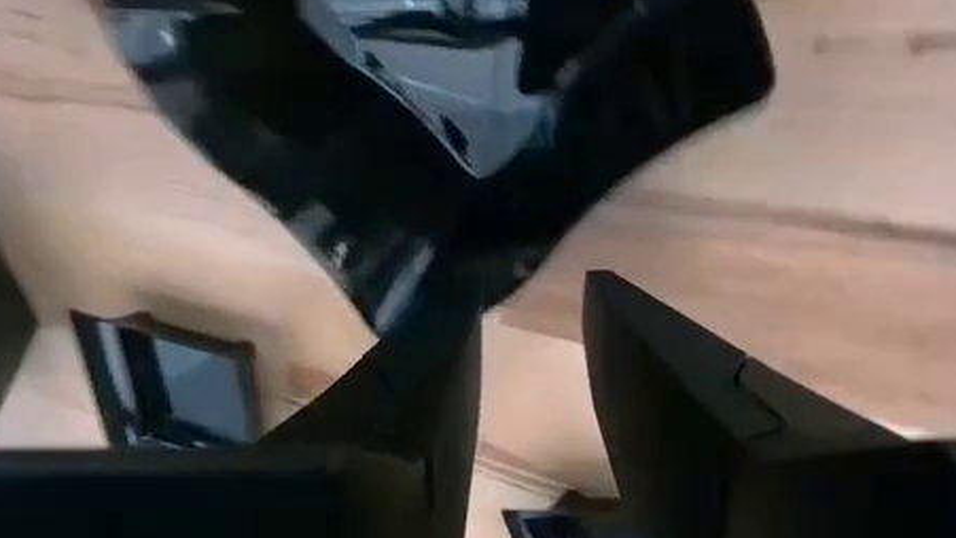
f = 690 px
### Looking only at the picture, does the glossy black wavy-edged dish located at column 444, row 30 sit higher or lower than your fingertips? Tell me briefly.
In the picture, the glossy black wavy-edged dish located at column 444, row 30 appears higher than the fingertips.

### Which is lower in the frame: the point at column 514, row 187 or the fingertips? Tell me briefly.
The fingertips are lower in the frame.

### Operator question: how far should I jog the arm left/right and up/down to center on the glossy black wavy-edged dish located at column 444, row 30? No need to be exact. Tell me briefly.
Approximately 2 centimeters left and 4 centimeters up.

